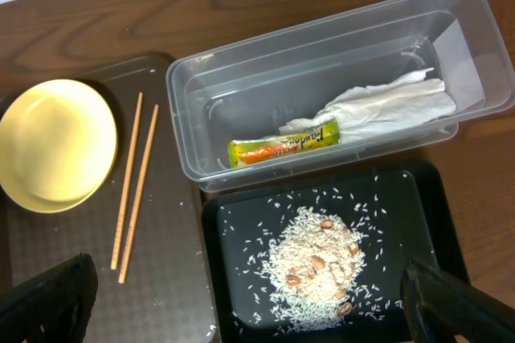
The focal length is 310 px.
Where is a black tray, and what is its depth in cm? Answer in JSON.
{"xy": [415, 224], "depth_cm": 36.1}
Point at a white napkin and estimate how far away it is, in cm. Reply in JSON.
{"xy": [375, 110], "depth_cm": 36.3}
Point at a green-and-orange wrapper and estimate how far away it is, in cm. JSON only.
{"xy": [248, 151], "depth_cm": 37.1}
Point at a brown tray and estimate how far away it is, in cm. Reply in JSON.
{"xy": [154, 309], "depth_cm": 38.9}
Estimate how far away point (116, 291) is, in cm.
39.9
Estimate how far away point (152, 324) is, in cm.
38.7
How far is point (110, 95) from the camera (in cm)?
43.7
